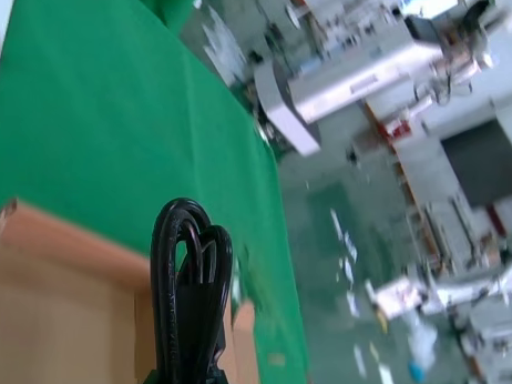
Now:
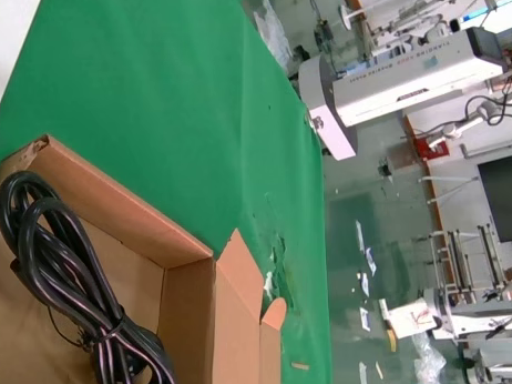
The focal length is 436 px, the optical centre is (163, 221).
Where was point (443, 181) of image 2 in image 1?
[410, 160]
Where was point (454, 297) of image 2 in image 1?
[437, 271]
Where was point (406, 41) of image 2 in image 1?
[355, 32]
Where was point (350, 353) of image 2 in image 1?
[344, 341]
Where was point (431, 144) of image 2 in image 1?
[393, 127]
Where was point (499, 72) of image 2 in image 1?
[439, 54]
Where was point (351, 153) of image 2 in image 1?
[316, 147]
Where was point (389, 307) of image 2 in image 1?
[375, 290]
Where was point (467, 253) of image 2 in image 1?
[443, 227]
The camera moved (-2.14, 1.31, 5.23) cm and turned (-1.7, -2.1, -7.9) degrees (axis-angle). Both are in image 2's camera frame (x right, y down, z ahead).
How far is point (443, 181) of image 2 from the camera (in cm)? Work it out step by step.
Match in image 1: (410, 160)
Lens distortion: small
With the camera's turn undone = (410, 160) rotated by (1.7, 2.1, 7.9) degrees = (440, 182)
Parallax in x = 440 − 443 = -3 px, too small to triangulate
Depth by eye ≈ 543.0 cm
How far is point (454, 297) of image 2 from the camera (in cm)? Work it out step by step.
Match in image 1: (437, 271)
Lens distortion: too large to triangulate
Depth by eye ≈ 491.9 cm
